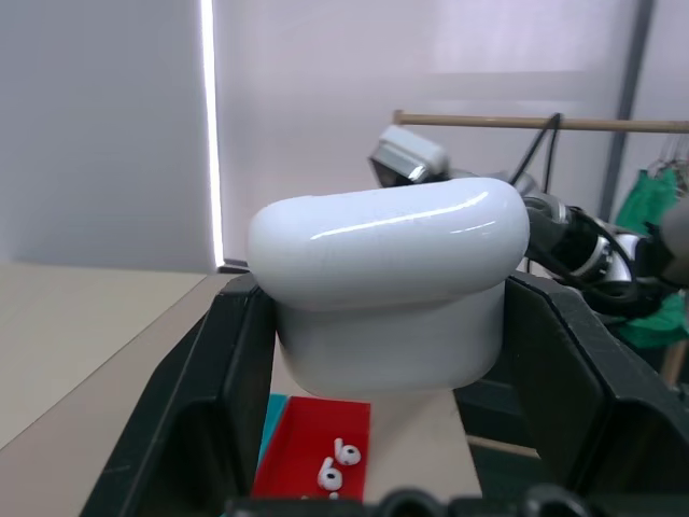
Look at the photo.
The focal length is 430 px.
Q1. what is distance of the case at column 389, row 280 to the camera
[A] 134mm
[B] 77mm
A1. B

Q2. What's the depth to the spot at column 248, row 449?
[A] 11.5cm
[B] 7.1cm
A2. B

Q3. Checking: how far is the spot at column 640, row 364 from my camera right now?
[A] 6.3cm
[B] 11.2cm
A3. A

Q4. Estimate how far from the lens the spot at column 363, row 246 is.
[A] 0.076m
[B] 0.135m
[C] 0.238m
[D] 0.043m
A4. A

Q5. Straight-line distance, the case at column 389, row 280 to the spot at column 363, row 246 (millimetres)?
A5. 8mm

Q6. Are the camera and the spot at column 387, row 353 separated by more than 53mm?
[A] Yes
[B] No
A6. A

